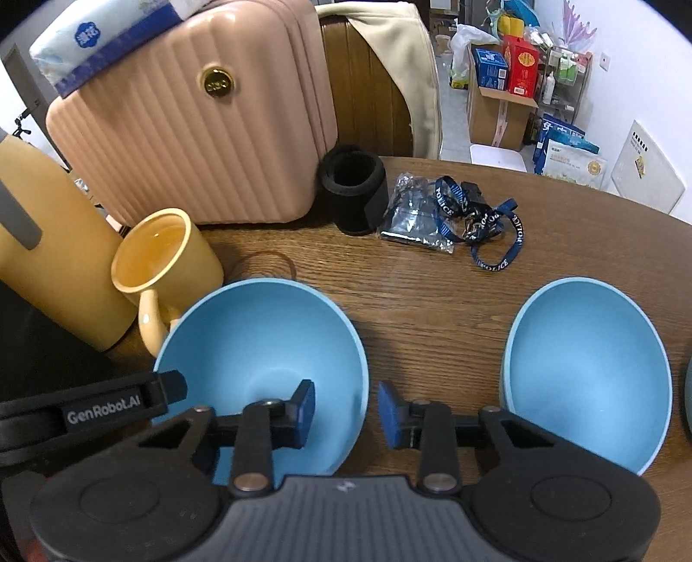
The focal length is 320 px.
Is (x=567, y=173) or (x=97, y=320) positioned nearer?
(x=97, y=320)

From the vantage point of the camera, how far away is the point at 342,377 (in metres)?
0.209

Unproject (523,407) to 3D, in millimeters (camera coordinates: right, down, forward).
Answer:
(135, 74, 212)

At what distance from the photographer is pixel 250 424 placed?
0.079 m

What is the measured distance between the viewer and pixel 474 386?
234 millimetres

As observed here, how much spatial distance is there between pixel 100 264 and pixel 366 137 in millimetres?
426

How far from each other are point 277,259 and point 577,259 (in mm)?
316

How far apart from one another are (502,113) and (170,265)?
1.734 metres

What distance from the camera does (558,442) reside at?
0.064m

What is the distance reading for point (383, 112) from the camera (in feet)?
1.400

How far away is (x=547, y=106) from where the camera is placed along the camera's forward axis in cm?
126.6

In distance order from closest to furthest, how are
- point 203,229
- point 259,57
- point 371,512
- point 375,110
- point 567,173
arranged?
1. point 371,512
2. point 259,57
3. point 203,229
4. point 375,110
5. point 567,173

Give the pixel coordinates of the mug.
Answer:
(164, 264)

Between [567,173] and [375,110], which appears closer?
[375,110]

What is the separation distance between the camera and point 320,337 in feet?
0.724

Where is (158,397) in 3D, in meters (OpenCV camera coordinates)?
(-0.088, 0.040, 0.127)

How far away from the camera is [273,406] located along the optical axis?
0.095m

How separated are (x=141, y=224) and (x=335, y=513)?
32.2 centimetres
